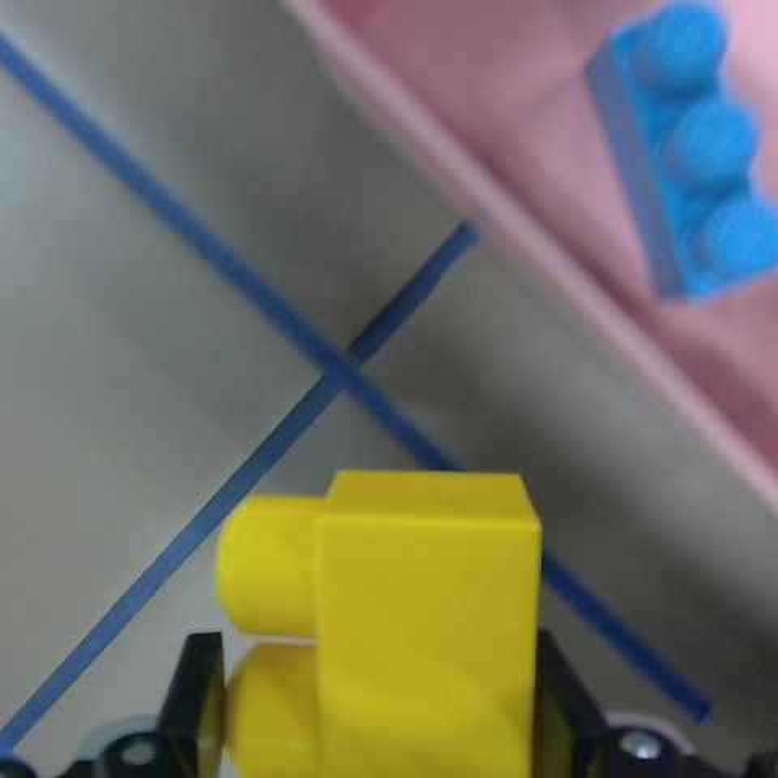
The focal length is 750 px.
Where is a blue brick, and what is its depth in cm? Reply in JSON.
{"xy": [684, 145], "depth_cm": 24.2}
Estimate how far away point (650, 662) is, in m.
0.315
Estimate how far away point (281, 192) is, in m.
0.307
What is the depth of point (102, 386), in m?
0.324
